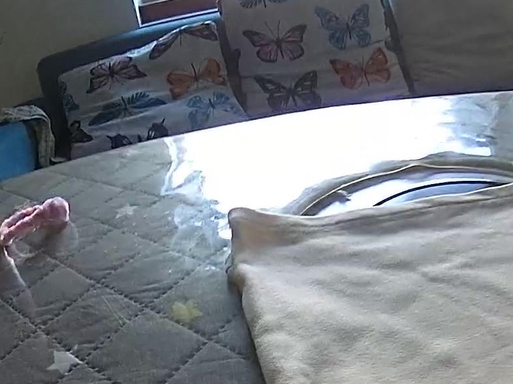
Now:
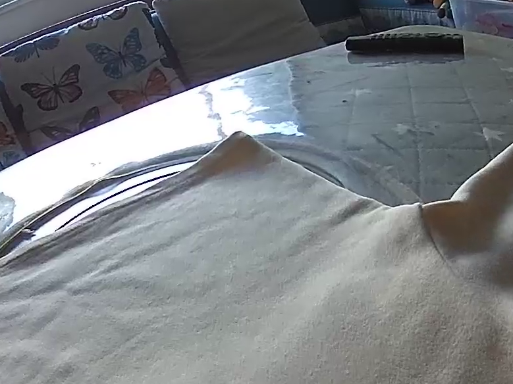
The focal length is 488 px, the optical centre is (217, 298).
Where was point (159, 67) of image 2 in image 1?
[383, 48]
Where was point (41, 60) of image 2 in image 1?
[267, 11]
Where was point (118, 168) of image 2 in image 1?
[429, 158]
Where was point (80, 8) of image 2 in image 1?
out of view
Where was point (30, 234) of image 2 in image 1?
[345, 197]
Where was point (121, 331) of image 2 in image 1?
[496, 336]
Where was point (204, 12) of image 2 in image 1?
[434, 6]
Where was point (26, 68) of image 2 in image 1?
[250, 15]
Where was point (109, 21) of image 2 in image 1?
out of view
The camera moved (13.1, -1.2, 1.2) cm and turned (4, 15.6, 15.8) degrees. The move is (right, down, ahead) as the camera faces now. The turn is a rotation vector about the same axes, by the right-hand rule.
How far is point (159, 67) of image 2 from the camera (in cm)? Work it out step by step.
In image 1: (383, 48)
Lens distortion: too large to triangulate
Depth ≈ 166.9 cm
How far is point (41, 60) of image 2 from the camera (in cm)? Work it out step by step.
In image 1: (267, 11)
Lens distortion: too large to triangulate
Depth ≈ 152.7 cm
